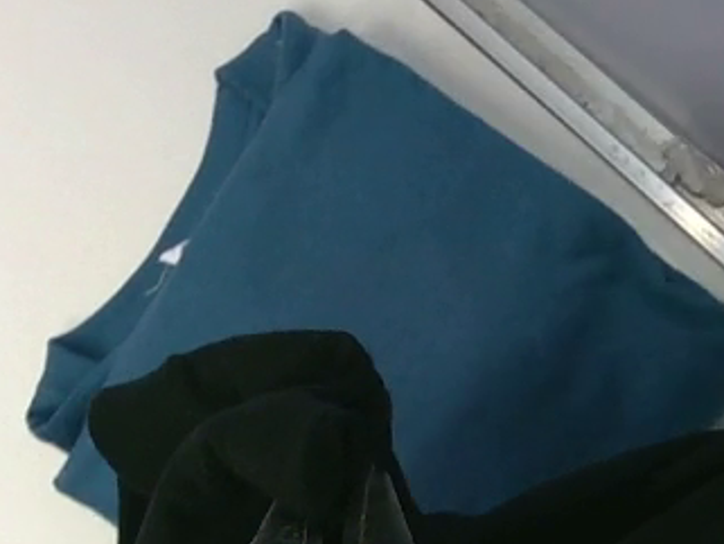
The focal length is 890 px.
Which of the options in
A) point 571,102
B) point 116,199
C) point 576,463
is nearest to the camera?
point 576,463

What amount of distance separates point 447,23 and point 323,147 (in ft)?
0.241

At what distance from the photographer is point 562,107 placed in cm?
36.2

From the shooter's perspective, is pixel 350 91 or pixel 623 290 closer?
pixel 623 290

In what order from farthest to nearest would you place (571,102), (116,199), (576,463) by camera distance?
(116,199), (571,102), (576,463)

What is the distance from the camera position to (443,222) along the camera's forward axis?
0.353 metres

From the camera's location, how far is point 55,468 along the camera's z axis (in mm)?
431

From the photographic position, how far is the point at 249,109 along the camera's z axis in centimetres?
39.5

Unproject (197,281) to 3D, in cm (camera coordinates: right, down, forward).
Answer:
(-7.1, 0.4, 38.8)

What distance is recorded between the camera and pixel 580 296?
0.331m

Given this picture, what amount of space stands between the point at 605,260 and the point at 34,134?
285 mm

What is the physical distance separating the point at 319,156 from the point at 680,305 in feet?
0.511

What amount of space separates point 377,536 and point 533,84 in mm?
288

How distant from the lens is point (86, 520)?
1.387 ft

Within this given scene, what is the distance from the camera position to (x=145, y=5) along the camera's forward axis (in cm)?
43.2

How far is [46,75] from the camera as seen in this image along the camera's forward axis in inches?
17.63

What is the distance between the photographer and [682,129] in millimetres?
341

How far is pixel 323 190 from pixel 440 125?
0.055 meters

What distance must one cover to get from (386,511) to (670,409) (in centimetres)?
22.3

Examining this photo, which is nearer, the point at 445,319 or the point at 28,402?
the point at 445,319

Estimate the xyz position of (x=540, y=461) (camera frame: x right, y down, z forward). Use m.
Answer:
(0.067, 0.071, 0.325)

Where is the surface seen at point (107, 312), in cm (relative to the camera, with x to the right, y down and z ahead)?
(-11.8, 1.9, 41.3)
